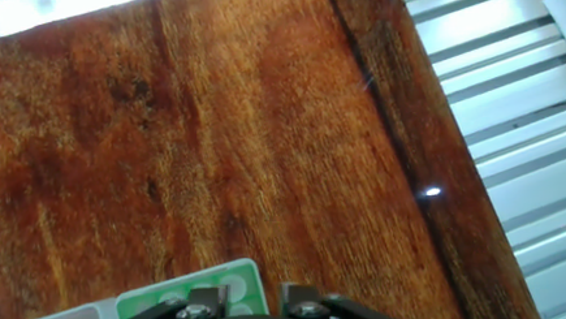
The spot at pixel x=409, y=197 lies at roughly 51.2 centimetres from the camera.
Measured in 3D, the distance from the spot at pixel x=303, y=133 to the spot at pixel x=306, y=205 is 6.2 centimetres.
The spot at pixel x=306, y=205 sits 50.2 centimetres from the camera.
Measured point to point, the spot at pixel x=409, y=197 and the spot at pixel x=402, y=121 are 6.7 centimetres apart.
